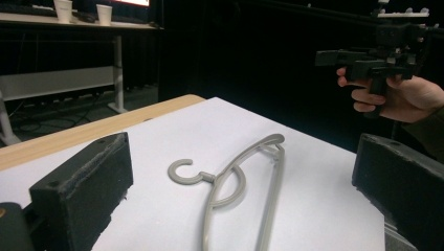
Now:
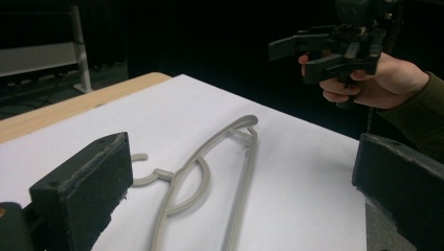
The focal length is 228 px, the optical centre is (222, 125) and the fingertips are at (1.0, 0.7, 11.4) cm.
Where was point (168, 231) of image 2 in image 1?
[213, 220]
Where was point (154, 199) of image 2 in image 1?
[200, 195]
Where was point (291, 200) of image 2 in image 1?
[316, 206]
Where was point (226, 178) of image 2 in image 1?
[259, 184]
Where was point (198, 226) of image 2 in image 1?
[238, 218]
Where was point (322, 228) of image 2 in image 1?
[343, 230]
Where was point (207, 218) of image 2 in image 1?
[245, 213]
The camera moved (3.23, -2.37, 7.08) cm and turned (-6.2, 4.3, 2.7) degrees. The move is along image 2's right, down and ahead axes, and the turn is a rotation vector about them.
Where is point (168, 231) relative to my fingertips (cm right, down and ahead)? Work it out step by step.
In image 1: (213, 220)
Lens distortion: small
Corrected for the turn = (213, 220) rotated by (6.2, -4.3, -2.7) degrees = (200, 193)
Disparity in y = 193 − 231 = -38 px
Pixels from centre = 193 − 125 = 68 px
Depth = (focal length × move down − pixels from centre × move ahead) / disparity = (228 × (-2.37) − 68 × 7.08) / (-38) = (-540.36 − 481.44) / (-38) = -1021.8 / (-38) = 26.9 cm
Right of the camera ≈ -6.4 cm
Down from the camera ≈ 12.6 cm
From the fingertips = (right, down, depth) − fingertips = (-6.4, 12.6, 26.9) − (1.0, 0.7, 11.4) = (-7.4, 11.9, 15.5) cm
Between the fingers? no
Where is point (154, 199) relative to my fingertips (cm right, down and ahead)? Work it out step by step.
In image 1: (200, 195)
Lens distortion: small
Corrected for the turn = (200, 195) rotated by (6.2, -4.3, -2.7) degrees = (186, 171)
Disparity in x = 186 − 154 = 32 px
Pixels from centre = 186 − 222 = -36 px
Depth = (focal length × move right − pixels from centre × move ahead) / disparity = (228 × 3.23 − (-36) × 7.08) / 32 = (736.44 − (-254.88)) / 32 = 991.32 / 32 = 31.0 cm
Right of the camera = (x − centre x) × depth / focal length = (154 − 222) × 31.0 / 228 = -9.2 cm
Down from the camera = (y − centre y) × depth / focal length = (199 − 125) × 31.0 / 228 = 10.1 cm
From the fingertips = (right, down, depth) − fingertips = (-9.2, 10.1, 31.0) − (1.0, 0.7, 11.4) = (-10.2, 9.4, 19.6) cm
Between the fingers? no
